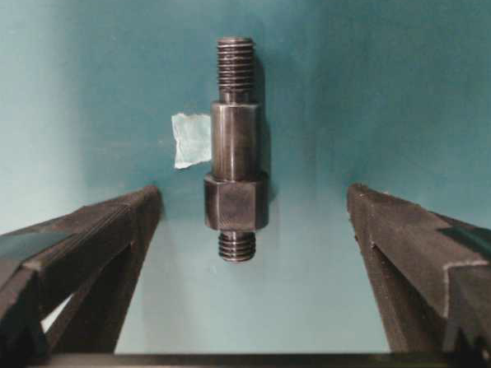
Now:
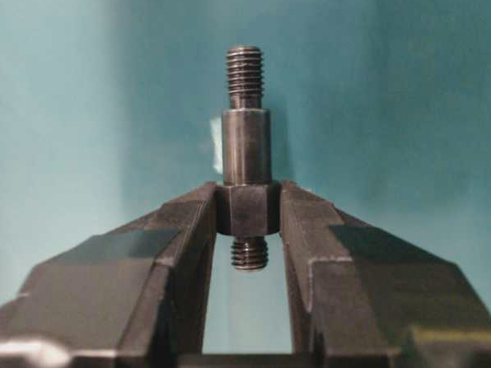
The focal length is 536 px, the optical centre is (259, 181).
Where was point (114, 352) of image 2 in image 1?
out of view
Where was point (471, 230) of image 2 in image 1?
hidden
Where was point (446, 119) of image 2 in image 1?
[456, 122]
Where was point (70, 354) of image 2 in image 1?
out of view
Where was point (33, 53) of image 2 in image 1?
out of view
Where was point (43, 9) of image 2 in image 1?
out of view
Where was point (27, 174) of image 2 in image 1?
out of view
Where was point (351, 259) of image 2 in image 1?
on the gripper
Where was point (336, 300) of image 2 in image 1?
on the gripper
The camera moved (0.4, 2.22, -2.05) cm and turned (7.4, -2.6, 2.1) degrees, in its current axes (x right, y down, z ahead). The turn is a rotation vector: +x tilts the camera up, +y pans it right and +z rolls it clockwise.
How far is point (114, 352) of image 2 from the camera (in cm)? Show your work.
Same point in image 1: out of view, so can't triangulate
Estimated depth ≈ 6.3 cm
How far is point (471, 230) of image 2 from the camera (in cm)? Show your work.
Same point in image 1: hidden, so can't triangulate
Estimated depth ≈ 19.7 cm
